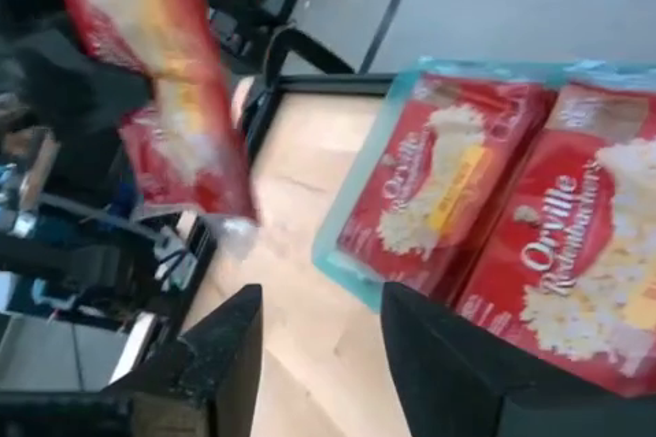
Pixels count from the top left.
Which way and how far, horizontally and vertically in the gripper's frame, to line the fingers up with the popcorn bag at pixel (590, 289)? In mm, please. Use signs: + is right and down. [146, 51]
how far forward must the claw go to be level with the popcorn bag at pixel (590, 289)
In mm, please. 97
